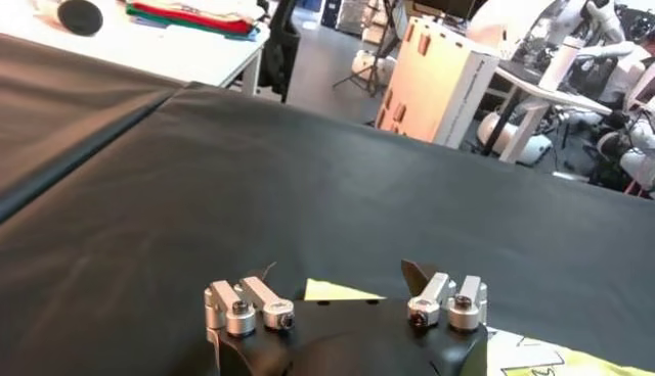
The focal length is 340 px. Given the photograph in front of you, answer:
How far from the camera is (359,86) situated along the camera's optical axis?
3459 mm

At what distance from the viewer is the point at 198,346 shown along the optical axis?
0.211 m

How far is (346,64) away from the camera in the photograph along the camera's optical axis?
4.024m

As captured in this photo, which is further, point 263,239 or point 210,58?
point 210,58

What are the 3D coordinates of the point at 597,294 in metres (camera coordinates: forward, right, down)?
(0.354, 0.286, 0.112)

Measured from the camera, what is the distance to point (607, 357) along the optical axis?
11.44 inches

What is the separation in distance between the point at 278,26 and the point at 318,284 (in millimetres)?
1637

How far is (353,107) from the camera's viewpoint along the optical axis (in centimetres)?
293.0

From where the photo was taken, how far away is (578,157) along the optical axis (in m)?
3.387

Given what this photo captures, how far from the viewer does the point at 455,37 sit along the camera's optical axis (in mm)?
1208

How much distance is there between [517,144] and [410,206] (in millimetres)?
1360

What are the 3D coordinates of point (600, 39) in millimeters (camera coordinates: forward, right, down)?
(2391, 1953, -1077)

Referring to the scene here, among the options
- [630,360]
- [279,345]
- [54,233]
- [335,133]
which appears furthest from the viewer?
[335,133]

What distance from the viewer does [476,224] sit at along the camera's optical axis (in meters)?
0.407

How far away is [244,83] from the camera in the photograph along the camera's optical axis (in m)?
1.075

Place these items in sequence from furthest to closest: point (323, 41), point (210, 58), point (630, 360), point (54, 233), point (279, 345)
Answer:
point (323, 41) > point (210, 58) > point (630, 360) > point (54, 233) > point (279, 345)

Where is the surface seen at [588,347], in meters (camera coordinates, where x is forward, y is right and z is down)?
(0.293, 0.229, 0.139)

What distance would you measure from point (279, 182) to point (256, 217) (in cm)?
6.5

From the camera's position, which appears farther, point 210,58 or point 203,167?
point 210,58

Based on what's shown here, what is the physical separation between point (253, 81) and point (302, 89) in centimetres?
198.1

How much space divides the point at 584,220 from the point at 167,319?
55.1cm

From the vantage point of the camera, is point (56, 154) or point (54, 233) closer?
point (54, 233)
